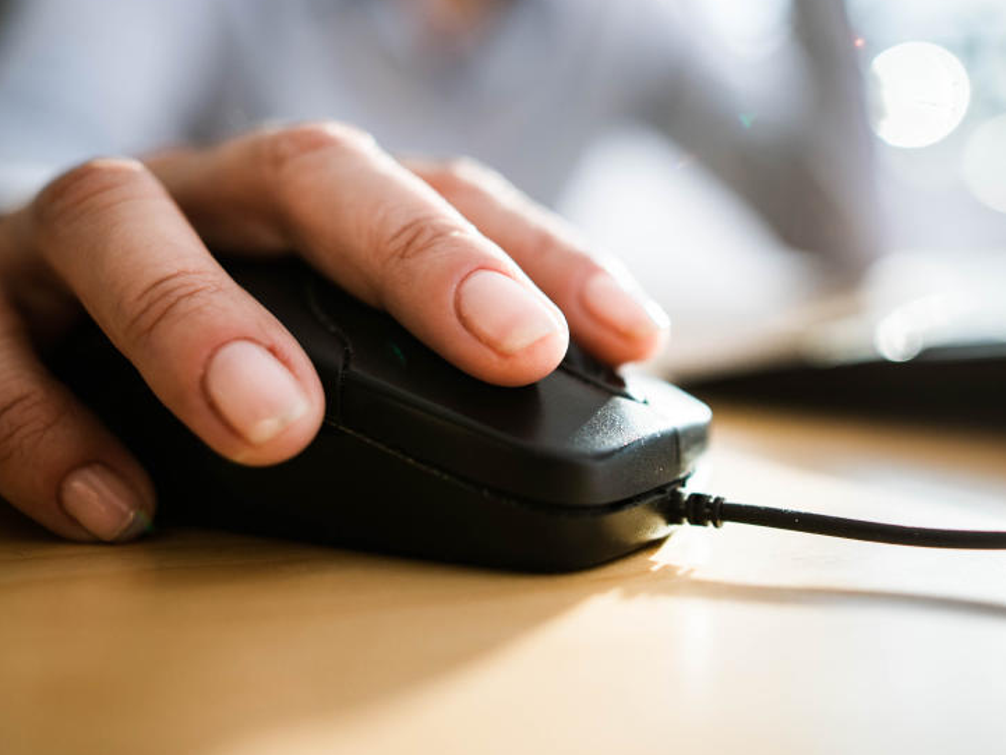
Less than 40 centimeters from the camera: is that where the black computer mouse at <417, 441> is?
Yes
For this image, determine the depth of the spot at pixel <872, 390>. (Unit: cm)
About 27.6 centimeters
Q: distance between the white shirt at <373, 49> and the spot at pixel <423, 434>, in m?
About 0.490 meters
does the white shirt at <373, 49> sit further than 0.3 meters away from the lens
Yes
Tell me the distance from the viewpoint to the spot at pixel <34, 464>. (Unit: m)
About 0.208 meters
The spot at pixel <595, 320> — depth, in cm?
About 21.6 centimeters
